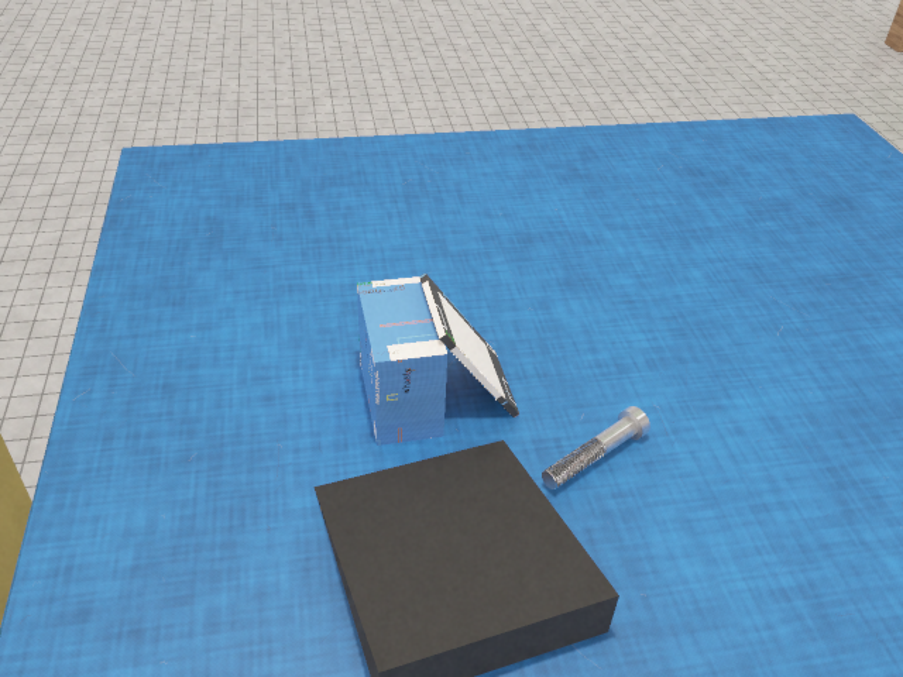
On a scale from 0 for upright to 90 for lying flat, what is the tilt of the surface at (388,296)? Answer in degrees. 90 degrees
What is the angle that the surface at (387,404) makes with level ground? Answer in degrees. 90 degrees
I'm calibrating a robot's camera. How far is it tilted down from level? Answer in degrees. 41 degrees
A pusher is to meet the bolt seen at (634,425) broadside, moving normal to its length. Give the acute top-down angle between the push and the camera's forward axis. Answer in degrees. 40 degrees
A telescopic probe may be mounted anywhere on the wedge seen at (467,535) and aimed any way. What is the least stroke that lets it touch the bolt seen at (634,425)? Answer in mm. 6 mm
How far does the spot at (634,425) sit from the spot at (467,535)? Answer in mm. 126 mm
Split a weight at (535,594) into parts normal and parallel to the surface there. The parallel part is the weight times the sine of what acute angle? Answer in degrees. 14 degrees
